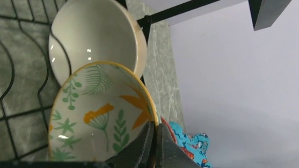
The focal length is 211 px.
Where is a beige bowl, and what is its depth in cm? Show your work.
Location: (94, 32)
Edges: (49, 41), (143, 32)
Size in the image = sqrt((143 - 49)^2 + (41 - 32)^2) = 94 px
Real size: about 11.0 cm
Distance = focal length * real size / size in the image = 211 * 11.0 / 94 = 24.7 cm
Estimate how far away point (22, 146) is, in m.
0.203
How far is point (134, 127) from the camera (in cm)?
17.7
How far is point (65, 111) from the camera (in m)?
0.184
